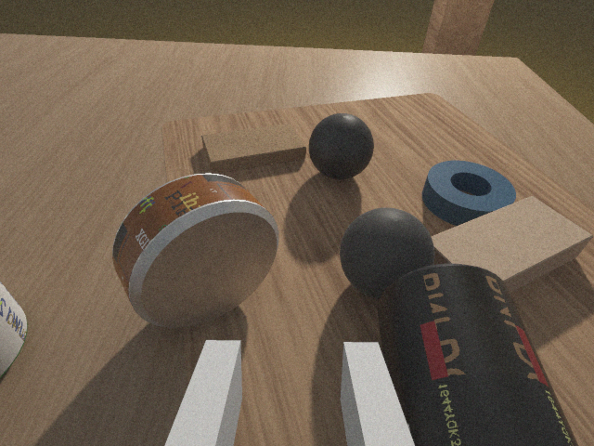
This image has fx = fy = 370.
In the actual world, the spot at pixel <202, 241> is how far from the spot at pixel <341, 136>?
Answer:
16.1 cm
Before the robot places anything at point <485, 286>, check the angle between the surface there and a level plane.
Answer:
15 deg
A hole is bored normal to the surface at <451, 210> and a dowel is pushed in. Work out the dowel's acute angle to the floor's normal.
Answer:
90 deg
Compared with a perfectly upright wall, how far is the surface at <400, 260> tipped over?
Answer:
40 deg
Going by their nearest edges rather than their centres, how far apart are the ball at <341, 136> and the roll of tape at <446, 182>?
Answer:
4.8 cm
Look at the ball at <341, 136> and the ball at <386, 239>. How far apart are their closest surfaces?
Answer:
7.0 cm
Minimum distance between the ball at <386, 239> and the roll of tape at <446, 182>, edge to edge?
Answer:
6.2 cm
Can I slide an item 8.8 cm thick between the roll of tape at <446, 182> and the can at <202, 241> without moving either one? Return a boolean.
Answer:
true
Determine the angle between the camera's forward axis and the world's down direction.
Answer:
47 deg
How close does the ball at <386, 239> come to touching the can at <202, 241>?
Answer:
3.8 cm
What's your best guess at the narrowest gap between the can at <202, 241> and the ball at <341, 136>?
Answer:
9.6 cm
